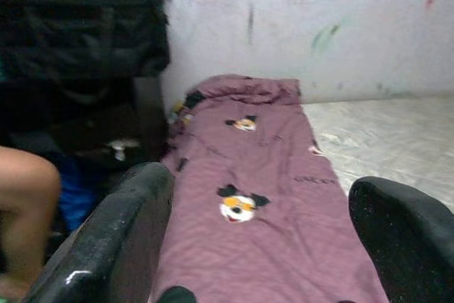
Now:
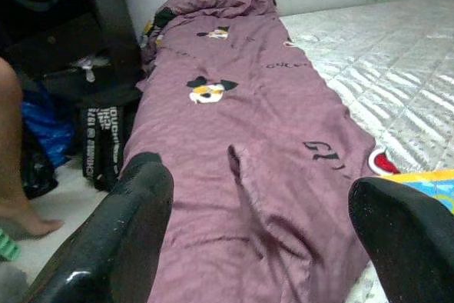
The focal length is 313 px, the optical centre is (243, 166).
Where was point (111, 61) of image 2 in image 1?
[142, 143]
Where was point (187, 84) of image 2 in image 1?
[218, 192]
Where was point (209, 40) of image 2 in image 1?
[237, 132]
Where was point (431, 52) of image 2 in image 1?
[453, 177]
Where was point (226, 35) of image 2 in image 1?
[253, 128]
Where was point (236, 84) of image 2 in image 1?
[266, 201]
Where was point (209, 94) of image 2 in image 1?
[239, 209]
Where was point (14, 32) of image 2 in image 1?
[57, 116]
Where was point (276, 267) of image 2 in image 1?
out of view
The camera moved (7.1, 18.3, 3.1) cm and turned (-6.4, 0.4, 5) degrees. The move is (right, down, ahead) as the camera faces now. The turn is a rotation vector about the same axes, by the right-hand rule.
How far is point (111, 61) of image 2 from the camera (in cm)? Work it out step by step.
Same point in image 1: (142, 143)
Lens distortion: small
Without the rotation = (142, 143) rotated by (6.4, -0.4, -5) degrees = (135, 117)
Shift in y = 117 - 61 = 56 px
Pixels from centre = 117 - 166 = -49 px
Depth = (focal length * move down - pixels from centre * move ahead) / shift = (313 * 18.3 - (-49) * 3.1) / 56 = (5727.9 - (-151.9)) / 56 = 5879.8 / 56 = 105.0 cm
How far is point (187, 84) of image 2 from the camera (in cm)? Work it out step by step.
Same point in image 1: (218, 192)
Lens distortion: small
Without the rotation = (218, 192) rotated by (6.4, -0.4, -5) degrees = (217, 159)
Shift in y = 159 - 84 = 75 px
Pixels from centre = 159 - 166 = -7 px
Depth = (focal length * move down - pixels from centre * move ahead) / shift = (313 * 18.3 - (-7) * 3.1) / 75 = (5727.9 - (-21.7)) / 75 = 5749.6 / 75 = 76.7 cm
